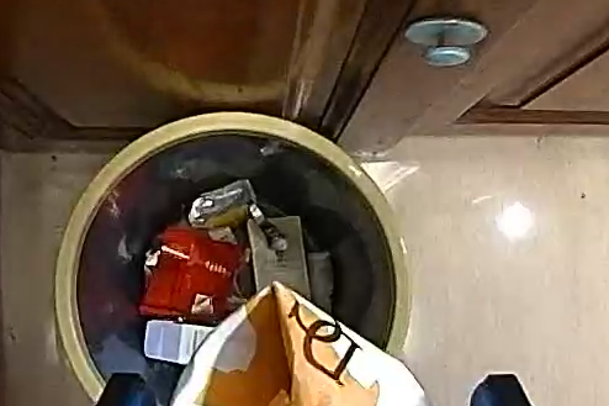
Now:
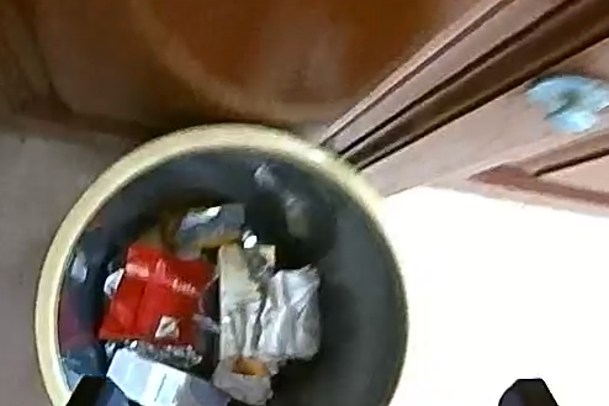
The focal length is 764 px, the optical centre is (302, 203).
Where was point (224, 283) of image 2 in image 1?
[255, 255]
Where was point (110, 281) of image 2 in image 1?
[148, 267]
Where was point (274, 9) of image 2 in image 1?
[166, 16]
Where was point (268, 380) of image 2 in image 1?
hidden
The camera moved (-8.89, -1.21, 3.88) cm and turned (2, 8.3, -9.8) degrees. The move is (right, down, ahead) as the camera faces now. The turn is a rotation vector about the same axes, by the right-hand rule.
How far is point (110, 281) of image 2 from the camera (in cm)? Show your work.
Match in image 1: (148, 267)
Lens distortion: small
Corrected for the turn = (148, 267) rotated by (-2, -8.3, 9.8) degrees = (17, 259)
Disparity in x = 17 - 110 = -93 px
Pixels from centre = 17 - 302 = -285 px
Depth = (focal length * move right - pixels from centre * move ahead) / disparity = (764 * (-8.89) - (-285) * 3.88) / (-93) = (-6791.96 - (-1105.8)) / (-93) = -5686.16 / (-93) = 61.1 cm
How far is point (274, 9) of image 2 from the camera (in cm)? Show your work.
Match in image 1: (166, 16)
Lens distortion: small
Corrected for the turn = (166, 16) rotated by (-2, -8.3, 9.8) degrees = (83, 8)
Disparity in x = 83 - 274 = -191 px
Pixels from centre = 83 - 302 = -219 px
Depth = (focal length * move right - pixels from centre * move ahead) / disparity = (764 * (-8.89) - (-219) * 3.88) / (-191) = (-6791.96 - (-849.72)) / (-191) = -5942.24 / (-191) = 31.1 cm
